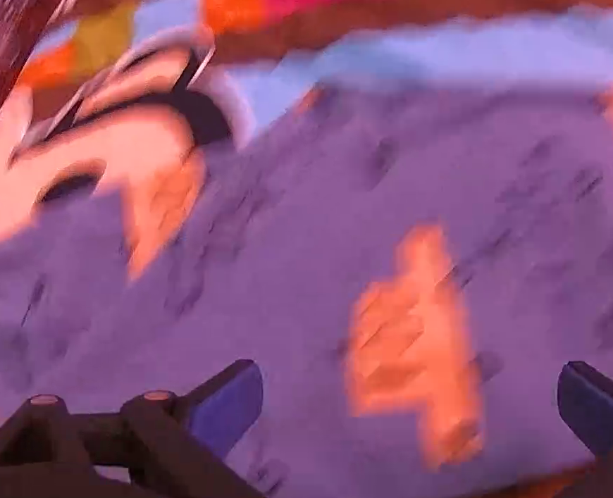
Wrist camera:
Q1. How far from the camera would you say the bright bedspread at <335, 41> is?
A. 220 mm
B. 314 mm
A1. B. 314 mm

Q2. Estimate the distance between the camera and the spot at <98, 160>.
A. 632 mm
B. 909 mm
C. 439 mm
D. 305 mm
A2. D. 305 mm

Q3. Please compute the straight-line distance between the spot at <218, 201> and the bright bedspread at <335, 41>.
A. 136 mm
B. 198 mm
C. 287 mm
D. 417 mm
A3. A. 136 mm

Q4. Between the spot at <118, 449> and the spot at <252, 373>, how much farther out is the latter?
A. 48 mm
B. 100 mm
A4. A. 48 mm

